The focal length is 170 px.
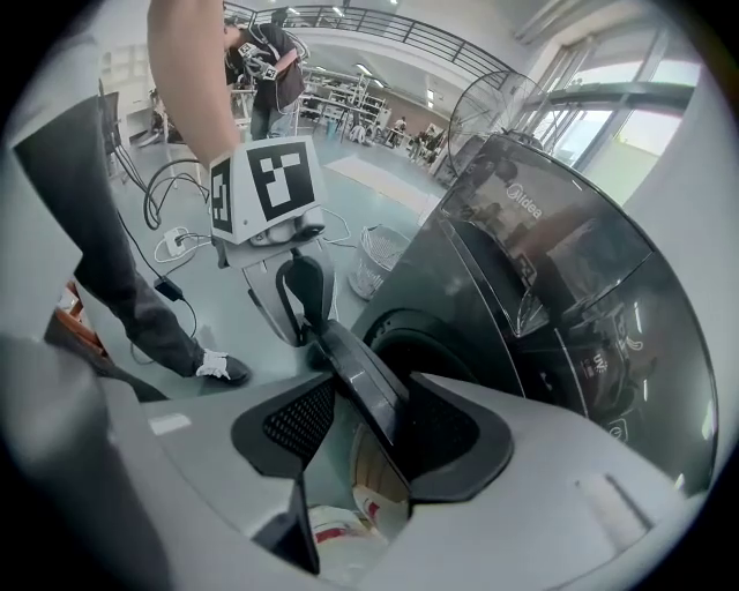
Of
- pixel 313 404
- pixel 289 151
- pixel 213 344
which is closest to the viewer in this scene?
pixel 313 404

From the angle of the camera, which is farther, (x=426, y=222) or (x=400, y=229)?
(x=400, y=229)

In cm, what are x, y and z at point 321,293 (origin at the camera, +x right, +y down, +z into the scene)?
(-5.8, 0.5, 20.3)

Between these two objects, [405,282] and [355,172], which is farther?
[355,172]

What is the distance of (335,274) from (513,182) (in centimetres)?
91.7

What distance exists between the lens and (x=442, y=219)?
220 mm

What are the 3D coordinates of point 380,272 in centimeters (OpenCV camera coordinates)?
(4.4, -7.4, 76.7)

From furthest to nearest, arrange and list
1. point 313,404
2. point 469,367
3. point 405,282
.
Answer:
point 405,282
point 469,367
point 313,404

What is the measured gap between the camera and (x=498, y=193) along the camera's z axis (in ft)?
0.467

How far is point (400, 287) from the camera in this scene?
12.27 inches

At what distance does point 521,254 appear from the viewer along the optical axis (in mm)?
123

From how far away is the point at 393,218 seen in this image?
1.620 metres

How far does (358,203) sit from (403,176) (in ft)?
5.722

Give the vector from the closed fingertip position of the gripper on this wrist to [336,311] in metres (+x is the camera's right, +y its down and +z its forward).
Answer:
(-0.160, 0.053, 0.741)

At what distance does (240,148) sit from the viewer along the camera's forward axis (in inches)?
3.03

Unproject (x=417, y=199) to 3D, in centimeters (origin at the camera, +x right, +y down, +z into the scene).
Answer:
(65.0, -125.7, 222.6)

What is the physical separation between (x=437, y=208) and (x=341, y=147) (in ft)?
11.368

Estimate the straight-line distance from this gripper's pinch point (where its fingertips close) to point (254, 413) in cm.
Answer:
6.6

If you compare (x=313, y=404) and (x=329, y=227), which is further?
(x=329, y=227)

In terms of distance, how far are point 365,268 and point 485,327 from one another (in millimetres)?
687

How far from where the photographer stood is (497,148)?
0.445ft

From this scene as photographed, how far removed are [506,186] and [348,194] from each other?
172.8 centimetres

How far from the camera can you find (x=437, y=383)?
75 millimetres

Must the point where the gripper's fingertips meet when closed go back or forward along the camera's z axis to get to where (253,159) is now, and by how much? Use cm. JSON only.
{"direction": "back", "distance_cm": 2.1}

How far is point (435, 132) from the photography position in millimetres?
3075

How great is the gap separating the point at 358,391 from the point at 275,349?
670 millimetres

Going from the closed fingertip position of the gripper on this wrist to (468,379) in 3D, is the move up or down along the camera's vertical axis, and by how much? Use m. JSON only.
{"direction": "down", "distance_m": 0.046}
